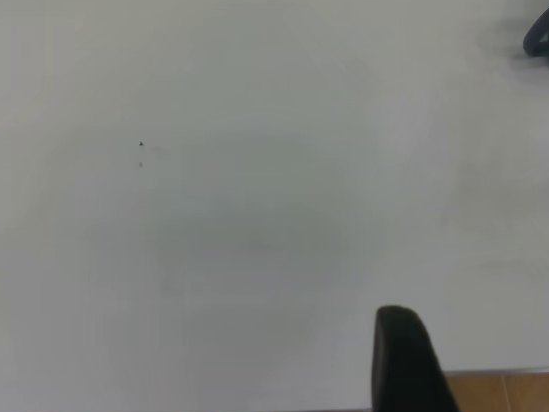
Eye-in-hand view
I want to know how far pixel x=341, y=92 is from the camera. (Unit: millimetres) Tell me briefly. Pixel x=341, y=92 is at a depth of 577 mm.
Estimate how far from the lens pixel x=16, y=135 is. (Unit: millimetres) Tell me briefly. The range from the camera to pixel x=16, y=135 is 554 mm.
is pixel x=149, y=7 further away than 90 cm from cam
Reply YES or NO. NO
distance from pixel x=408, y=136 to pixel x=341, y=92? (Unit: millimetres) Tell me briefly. A string stretched from pixel x=408, y=136 to pixel x=341, y=92 would measure 76 mm.
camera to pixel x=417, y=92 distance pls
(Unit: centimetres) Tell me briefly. Along the camera's viewing axis, pixel x=417, y=92 is 57.7 cm out.
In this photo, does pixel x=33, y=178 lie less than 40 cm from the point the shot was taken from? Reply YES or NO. NO
